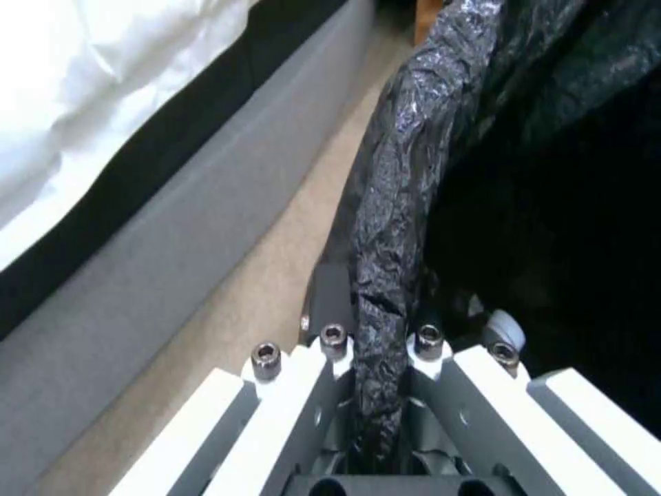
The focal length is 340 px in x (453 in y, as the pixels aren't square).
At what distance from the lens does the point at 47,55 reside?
9.91 inches

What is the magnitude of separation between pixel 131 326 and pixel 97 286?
0.077 metres

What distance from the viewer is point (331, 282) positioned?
10.7cm

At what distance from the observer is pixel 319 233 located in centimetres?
66.4

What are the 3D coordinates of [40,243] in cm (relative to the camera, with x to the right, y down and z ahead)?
(-28.3, -0.5, 32.3)

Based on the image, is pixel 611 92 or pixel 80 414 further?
pixel 80 414

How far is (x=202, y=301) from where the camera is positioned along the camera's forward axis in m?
0.575

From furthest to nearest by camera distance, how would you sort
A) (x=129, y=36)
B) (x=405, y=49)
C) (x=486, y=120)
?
(x=405, y=49) > (x=129, y=36) > (x=486, y=120)

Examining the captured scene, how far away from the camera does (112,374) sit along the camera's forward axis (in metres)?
0.471

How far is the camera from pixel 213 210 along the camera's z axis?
1.752ft

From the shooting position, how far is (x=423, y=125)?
114 mm

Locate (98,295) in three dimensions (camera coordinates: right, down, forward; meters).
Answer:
(-0.290, 0.042, 0.412)

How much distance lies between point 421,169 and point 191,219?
45.9 centimetres

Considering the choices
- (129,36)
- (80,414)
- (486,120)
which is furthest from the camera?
(80,414)

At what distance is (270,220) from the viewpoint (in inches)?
26.53

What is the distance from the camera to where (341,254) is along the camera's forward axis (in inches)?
4.58

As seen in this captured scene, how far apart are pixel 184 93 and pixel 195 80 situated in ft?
0.072

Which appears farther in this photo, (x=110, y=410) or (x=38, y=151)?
(x=110, y=410)

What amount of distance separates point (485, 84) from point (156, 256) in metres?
0.457

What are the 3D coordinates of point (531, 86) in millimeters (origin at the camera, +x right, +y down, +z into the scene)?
(90, -56, 151)

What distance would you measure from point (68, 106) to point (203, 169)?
0.226 meters

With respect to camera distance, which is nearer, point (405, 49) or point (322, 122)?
point (322, 122)

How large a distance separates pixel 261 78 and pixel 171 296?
0.315 m
